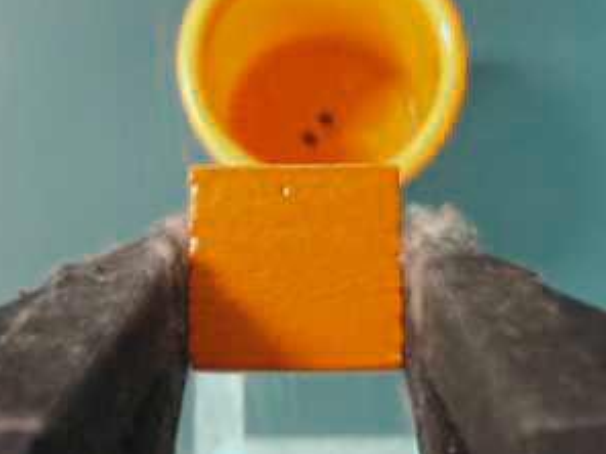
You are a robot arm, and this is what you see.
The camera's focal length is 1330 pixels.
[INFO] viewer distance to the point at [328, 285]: 15.5 centimetres
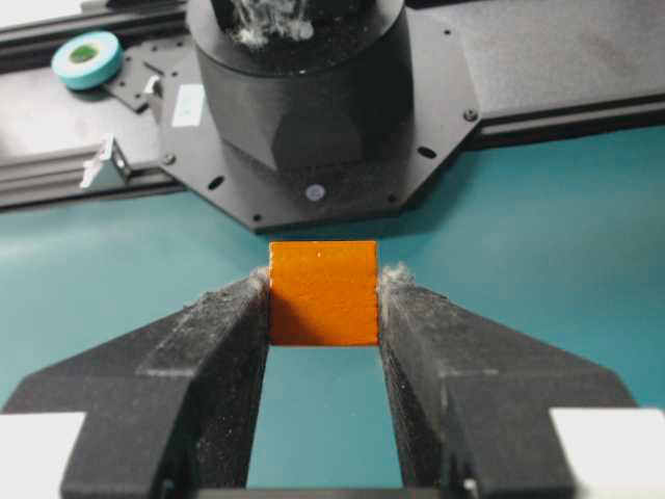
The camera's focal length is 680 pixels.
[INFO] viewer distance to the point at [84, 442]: 7.4 centimetres
